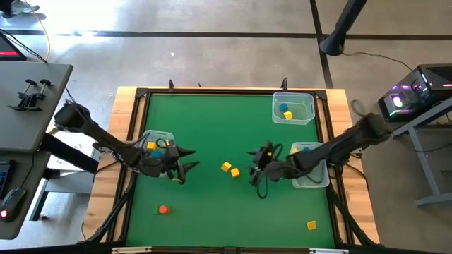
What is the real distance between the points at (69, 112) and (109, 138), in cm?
14.3
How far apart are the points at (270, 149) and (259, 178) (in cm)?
12.3
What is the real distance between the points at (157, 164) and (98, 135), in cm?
20.9
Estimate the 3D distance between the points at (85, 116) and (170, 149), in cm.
30.5
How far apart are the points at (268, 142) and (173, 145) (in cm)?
37.3
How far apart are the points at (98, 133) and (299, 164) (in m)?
0.673
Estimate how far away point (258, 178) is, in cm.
82.9
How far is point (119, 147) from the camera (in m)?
0.778
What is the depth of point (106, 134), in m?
0.747
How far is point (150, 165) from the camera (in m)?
0.752
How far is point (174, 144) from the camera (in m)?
0.892
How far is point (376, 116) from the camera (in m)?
0.683
